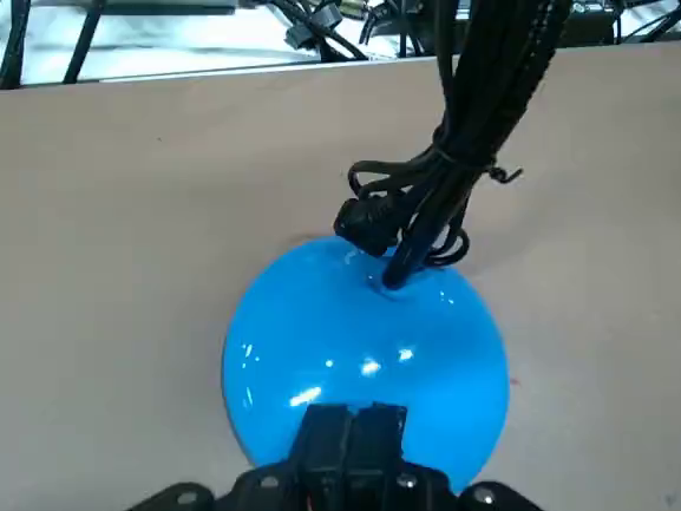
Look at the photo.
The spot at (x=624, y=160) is 0.0in above the work surface.
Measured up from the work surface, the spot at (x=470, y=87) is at 5.3in.
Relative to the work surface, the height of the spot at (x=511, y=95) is 5.4in.
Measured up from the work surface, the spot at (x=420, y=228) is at 2.8in.
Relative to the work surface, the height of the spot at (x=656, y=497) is 0.0in.
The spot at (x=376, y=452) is 3.6in above the work surface.
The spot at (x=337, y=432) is 3.3in above the work surface.
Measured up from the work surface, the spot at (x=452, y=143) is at 4.6in.
